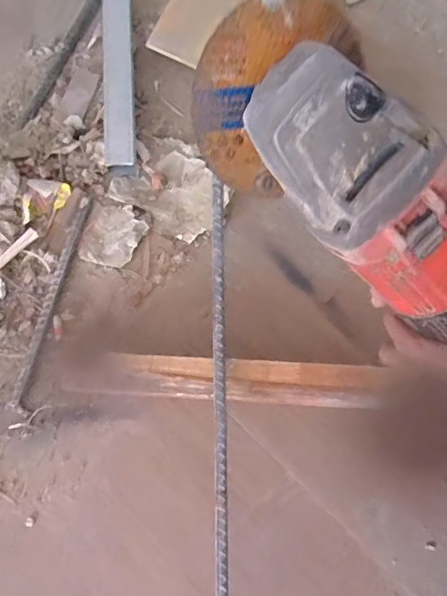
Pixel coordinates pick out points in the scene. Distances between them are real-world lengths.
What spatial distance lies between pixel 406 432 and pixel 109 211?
0.43 m

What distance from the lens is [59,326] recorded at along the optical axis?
0.53 meters

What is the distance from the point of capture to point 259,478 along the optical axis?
0.48 m

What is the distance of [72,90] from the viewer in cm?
63.7

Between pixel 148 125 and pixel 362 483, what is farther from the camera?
pixel 148 125

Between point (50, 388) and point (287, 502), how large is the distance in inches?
11.14

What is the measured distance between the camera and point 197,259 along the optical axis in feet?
1.84

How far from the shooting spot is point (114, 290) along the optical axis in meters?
0.55

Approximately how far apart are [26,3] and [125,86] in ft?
0.74

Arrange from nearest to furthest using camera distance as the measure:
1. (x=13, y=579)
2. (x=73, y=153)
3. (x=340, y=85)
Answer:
(x=340, y=85) < (x=13, y=579) < (x=73, y=153)

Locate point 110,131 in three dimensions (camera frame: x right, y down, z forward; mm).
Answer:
(-133, -194, 585)

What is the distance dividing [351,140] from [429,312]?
0.11 meters

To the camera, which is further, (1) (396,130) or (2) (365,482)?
(2) (365,482)

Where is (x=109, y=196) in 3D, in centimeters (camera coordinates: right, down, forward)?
(-13.7, -12.1, 58.9)

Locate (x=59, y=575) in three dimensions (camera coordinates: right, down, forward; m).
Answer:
(-0.167, 0.283, 0.452)

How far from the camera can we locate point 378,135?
20.3 cm

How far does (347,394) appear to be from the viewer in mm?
449

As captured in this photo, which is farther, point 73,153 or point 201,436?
point 73,153

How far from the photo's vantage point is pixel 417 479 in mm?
468

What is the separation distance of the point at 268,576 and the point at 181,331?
276mm

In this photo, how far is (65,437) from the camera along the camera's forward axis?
496 millimetres

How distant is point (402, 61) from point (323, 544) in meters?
0.61

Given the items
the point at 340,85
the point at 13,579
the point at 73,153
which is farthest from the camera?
the point at 73,153
